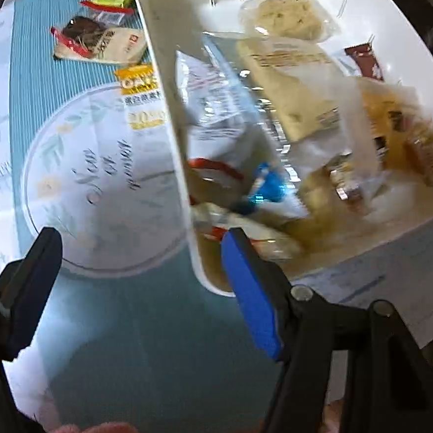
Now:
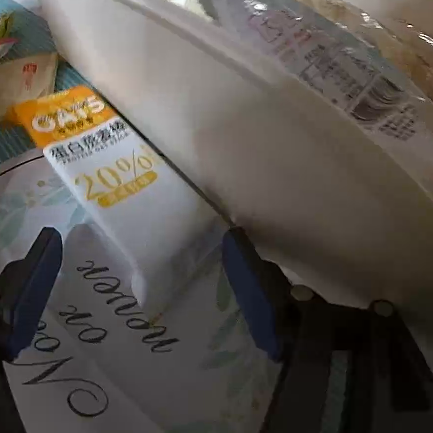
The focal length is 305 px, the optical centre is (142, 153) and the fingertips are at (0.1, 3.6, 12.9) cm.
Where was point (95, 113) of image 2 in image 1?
[153, 82]
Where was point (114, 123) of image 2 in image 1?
[158, 91]
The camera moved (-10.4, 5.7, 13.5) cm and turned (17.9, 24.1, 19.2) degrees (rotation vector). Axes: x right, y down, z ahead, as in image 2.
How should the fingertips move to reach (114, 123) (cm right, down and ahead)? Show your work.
In image 1: (158, 91)
Lens distortion: small
Corrected for the turn = (158, 91) rotated by (-17.9, -24.1, -19.2) degrees = (20, 207)
Shift in x = 20 - 114 = -94 px
Pixels from centre = 20 - 142 = -122 px
Depth = (focal length × move right - pixels from centre × move ahead) / shift = (305 × (-10.4) - (-122) × 13.5) / (-94) = (-3172 - (-1647)) / (-94) = -1525 / (-94) = 16.2 cm
Right of the camera = (x - centre x) × depth / focal length = (114 - 142) × 16.2 / 305 = -1.5 cm
Down from the camera = (y - centre y) × depth / focal length = (123 - 153) × 16.2 / 305 = -1.6 cm
From the fingertips = (right, down, depth) - fingertips = (-1.5, -1.6, 16.2) - (0.1, 3.6, 12.9) = (-1.6, -5.2, 3.3) cm
Between the fingers? no
